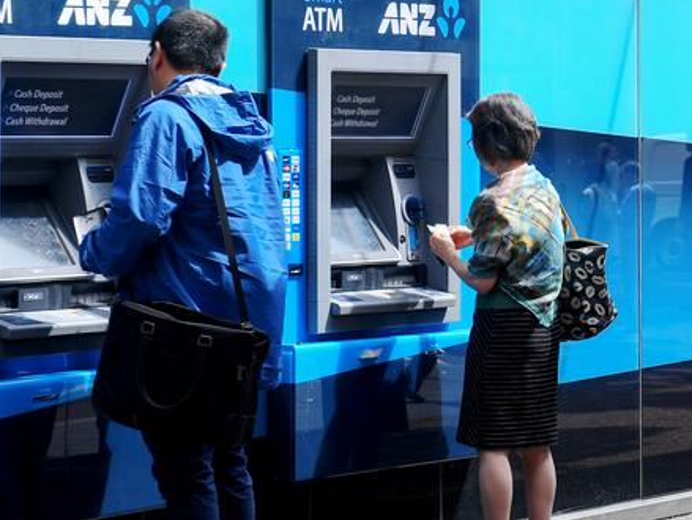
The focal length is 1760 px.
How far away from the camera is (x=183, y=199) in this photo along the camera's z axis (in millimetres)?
4755

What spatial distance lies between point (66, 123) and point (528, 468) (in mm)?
1952

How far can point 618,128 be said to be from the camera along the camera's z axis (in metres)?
6.89

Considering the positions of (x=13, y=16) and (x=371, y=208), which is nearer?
(x=13, y=16)

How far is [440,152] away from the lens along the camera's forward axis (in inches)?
240

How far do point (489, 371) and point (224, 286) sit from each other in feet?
4.21

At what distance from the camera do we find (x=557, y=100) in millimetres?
6671

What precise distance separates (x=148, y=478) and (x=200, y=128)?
45.6 inches

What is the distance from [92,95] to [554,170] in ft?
6.88

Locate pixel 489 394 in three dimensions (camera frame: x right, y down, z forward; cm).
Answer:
(47, 44, 578)

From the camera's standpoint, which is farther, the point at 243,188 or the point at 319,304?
the point at 319,304

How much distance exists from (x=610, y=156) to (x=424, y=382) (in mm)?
1397

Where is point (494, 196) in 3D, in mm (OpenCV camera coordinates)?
(480, -207, 5687)

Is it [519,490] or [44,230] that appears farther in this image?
[519,490]

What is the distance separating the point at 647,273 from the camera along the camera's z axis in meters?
7.04

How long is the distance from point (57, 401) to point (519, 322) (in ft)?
5.09

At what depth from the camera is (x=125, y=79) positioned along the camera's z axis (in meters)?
5.28

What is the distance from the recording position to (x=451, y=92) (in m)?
6.11

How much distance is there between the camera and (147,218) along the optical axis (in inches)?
182

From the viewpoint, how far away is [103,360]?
15.5 feet

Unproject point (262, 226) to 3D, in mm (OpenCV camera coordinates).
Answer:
(-231, -94, 4872)
